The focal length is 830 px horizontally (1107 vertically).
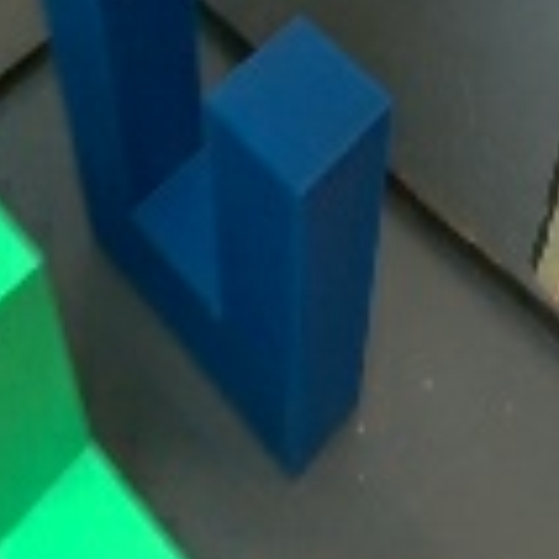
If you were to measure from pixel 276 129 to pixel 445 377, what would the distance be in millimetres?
115

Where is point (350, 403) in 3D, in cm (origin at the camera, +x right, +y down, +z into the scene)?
(2.2, 2.8, 25.6)

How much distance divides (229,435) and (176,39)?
3.58 inches

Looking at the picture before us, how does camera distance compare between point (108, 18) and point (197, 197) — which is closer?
point (108, 18)

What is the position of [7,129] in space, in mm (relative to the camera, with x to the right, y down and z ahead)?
(-101, -42, 314)

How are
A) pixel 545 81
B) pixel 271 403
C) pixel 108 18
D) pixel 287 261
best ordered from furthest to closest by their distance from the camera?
pixel 545 81, pixel 271 403, pixel 108 18, pixel 287 261

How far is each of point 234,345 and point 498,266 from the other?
0.320 feet

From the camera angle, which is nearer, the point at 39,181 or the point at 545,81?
the point at 545,81

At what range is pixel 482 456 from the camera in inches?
9.99

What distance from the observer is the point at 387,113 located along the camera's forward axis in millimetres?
182

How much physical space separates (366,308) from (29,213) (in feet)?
0.438

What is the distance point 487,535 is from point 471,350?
4.8 centimetres

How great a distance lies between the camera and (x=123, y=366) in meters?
0.268

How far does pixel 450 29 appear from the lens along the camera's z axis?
0.283 meters

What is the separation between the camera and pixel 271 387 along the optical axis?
0.228 m

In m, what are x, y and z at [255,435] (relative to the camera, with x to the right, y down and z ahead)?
(-0.007, 0.035, 0.255)

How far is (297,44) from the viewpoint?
0.189m

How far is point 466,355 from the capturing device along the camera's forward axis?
0.270 m

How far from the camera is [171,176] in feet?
0.841

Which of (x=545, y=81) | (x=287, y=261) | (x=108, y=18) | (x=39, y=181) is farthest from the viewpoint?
(x=39, y=181)

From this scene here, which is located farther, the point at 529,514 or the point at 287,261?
the point at 529,514

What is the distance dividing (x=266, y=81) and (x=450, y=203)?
0.117 meters

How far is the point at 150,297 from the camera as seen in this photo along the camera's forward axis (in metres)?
0.274
